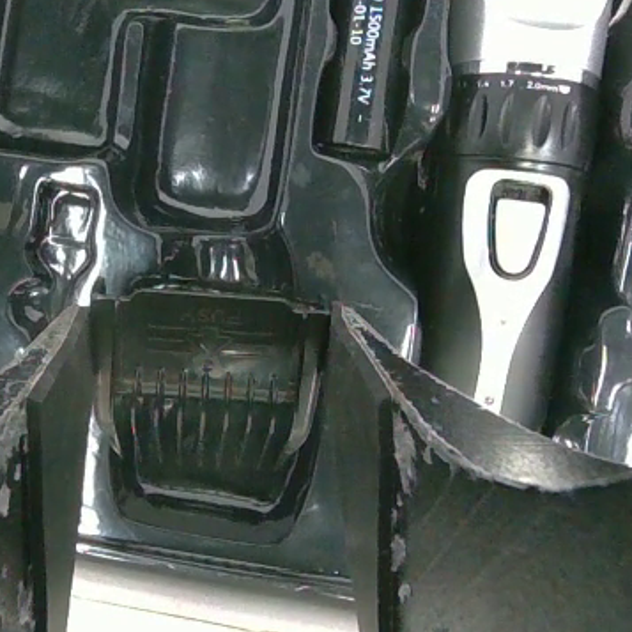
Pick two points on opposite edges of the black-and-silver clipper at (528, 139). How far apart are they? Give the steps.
Physical size ≈ 3.4 cm
Opposite edges: (447, 127), (592, 150)
Size in the image = √((592 - 447)² + (150 - 127)²) = 147 px
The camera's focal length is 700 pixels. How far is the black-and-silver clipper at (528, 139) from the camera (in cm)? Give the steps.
Distance from the camera = focal length · physical size / size in the image = 700 · 3.4 / 147 = 16.2 cm
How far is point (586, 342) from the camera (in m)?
0.164
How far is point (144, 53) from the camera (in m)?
0.193
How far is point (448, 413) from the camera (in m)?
0.090
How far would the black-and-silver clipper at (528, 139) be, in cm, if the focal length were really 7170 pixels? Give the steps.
Distance from the camera = focal length · physical size / size in the image = 7170 · 3.4 / 147 = 165.8 cm
